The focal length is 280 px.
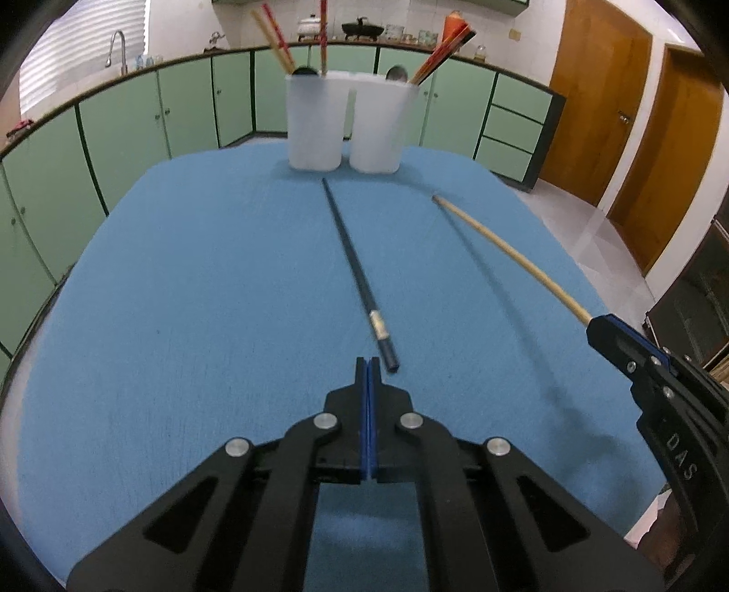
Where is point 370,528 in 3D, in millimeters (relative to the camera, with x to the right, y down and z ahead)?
(2, 106, 98)

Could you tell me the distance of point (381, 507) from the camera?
10.5 cm

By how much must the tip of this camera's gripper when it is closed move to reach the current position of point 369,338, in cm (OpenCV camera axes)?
(0.2, -1.1, 3.9)

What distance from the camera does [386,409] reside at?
8.9 centimetres

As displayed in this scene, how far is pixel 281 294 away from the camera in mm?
185

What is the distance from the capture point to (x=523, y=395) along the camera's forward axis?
0.150 meters

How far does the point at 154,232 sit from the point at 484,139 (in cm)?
184.6

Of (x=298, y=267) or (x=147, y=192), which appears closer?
(x=298, y=267)

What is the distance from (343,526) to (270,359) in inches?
3.91

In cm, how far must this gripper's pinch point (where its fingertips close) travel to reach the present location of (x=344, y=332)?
4.5

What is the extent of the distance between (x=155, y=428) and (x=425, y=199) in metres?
0.318

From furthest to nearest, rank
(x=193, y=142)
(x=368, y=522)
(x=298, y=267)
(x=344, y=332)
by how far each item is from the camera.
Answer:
(x=193, y=142)
(x=298, y=267)
(x=344, y=332)
(x=368, y=522)

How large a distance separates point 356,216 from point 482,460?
231mm

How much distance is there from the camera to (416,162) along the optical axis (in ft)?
1.217

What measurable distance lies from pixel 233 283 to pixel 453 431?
0.174m

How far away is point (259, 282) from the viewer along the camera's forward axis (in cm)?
19.0

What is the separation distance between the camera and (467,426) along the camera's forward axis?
13.7cm

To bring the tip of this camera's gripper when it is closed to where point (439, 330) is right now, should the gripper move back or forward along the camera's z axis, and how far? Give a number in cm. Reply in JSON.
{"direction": "forward", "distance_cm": 4.8}

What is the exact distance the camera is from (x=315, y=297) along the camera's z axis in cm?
18.7

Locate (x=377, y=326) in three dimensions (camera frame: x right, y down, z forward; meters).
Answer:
(0.006, 0.017, 0.171)

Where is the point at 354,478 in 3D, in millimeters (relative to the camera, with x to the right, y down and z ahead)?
(-3, 48, 64)

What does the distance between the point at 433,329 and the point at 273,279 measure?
4.60 inches

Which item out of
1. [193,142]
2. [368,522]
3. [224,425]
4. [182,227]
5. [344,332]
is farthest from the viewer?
[193,142]

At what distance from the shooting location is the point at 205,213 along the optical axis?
24.4 centimetres

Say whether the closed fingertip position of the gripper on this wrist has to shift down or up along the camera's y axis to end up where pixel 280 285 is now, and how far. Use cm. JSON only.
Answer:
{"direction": "up", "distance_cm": 4.4}

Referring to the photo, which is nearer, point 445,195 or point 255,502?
point 255,502

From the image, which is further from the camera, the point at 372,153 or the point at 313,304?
the point at 372,153
